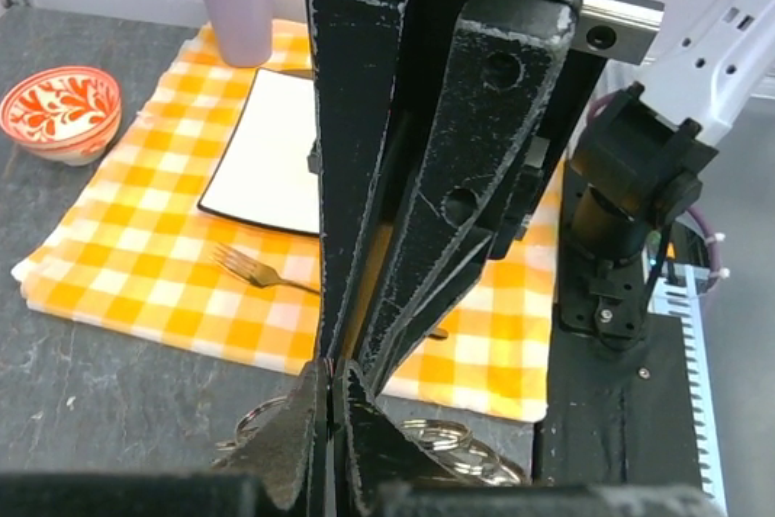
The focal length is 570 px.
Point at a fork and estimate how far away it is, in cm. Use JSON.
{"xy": [254, 272], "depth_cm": 49.7}
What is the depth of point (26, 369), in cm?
45.3
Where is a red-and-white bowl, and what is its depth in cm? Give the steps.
Pixel: (61, 112)
Edge pixels: (4, 97), (118, 125)
Size in the image = √((118 − 4)² + (125 − 97)²) = 117 px
Real size ≈ 11.7 cm
Depth = focal length × real size ÷ size in the image = 570 × 11.7 ÷ 117 = 57.0 cm
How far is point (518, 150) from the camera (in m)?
0.121
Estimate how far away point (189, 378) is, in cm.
44.8
